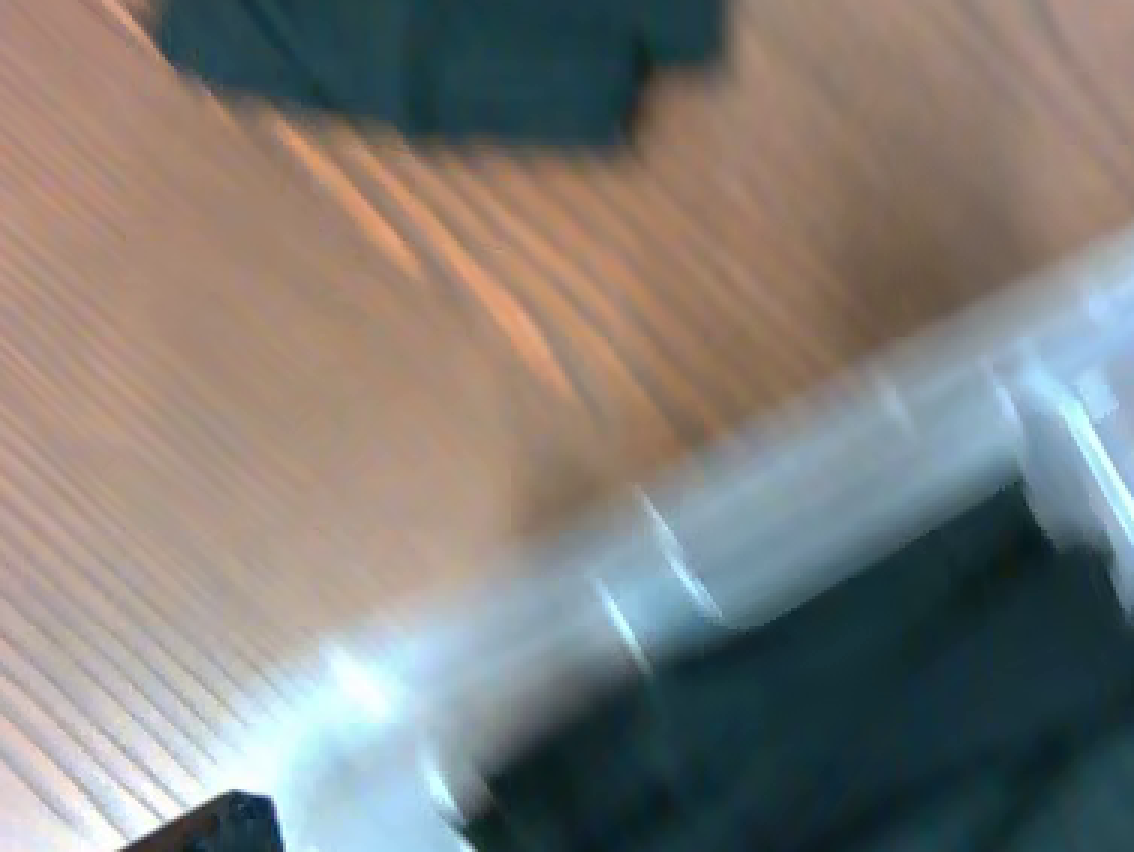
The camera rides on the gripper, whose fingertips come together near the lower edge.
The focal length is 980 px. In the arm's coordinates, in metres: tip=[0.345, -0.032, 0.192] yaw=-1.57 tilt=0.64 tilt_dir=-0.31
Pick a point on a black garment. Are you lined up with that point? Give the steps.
Black garment: at (885, 766)
Spot straight below the gripper: (550, 705)
Offset right in the picture: about 0.094 m
Offset up in the picture: about -0.016 m
Picture right, in the arm's axes = (cos(yaw), sin(yaw)) = (cos(-1.57), sin(-1.57)) = (0.001, -1.000)
Picture up, in the arm's axes = (-sin(yaw), cos(yaw)) = (1.000, 0.001)
Move = offset right * picture right + offset up * picture up = 0.094 * (0.001, -1.000) + (-0.016) * (1.000, 0.001) = (-0.016, -0.094) m
Goal = tip + move = (0.345, -0.032) + (-0.016, -0.094) = (0.329, -0.126) m
Distance to move = sqrt((-0.016)^2 + (-0.094)^2) = 0.095 m
Lined up (within 0.02 m)? 0.095 >= 0.02, so no
